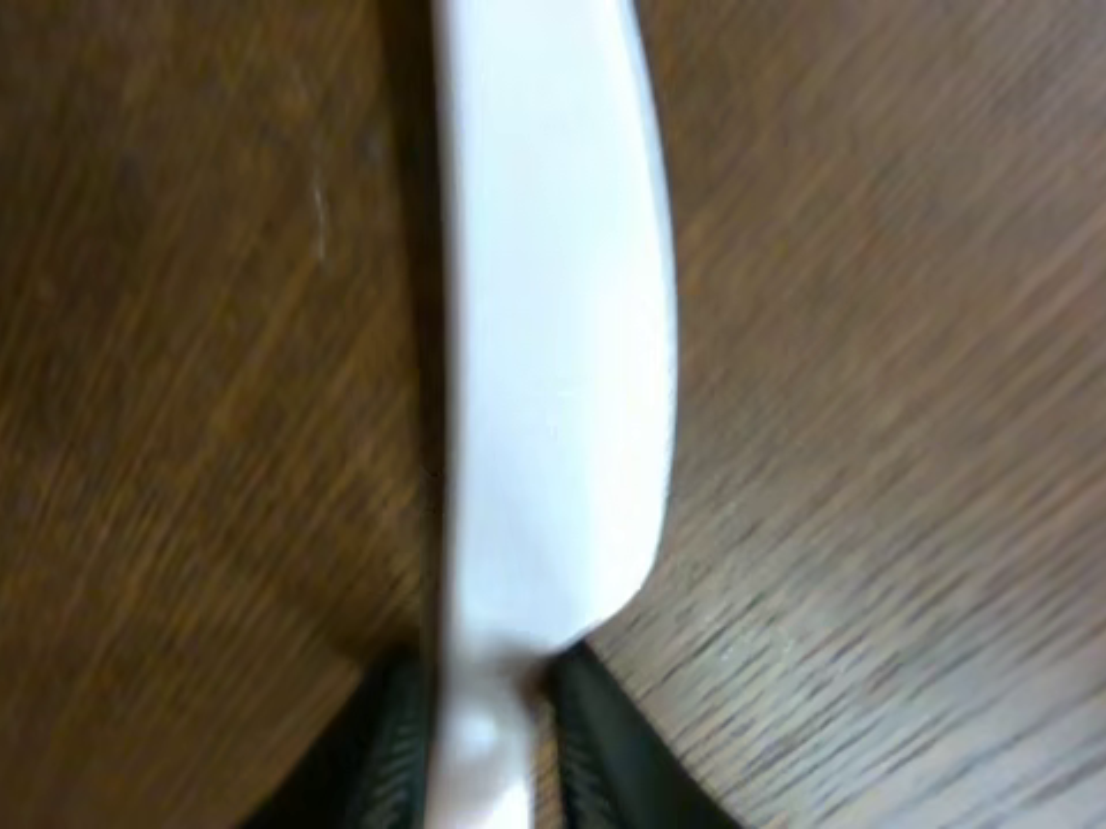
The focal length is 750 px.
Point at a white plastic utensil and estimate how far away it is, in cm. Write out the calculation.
Location: (563, 318)
Opposite edges: (451, 413), (672, 416)
Size in pixels = √((672 - 451)² + (416 - 413)²) = 221 px
Real size ≈ 2.3 cm
Distance = focal length × real size / size in pixels = 750 × 2.3 / 221 = 7.8 cm
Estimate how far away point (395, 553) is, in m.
0.090
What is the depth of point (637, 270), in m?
0.072
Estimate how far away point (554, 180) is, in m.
0.069
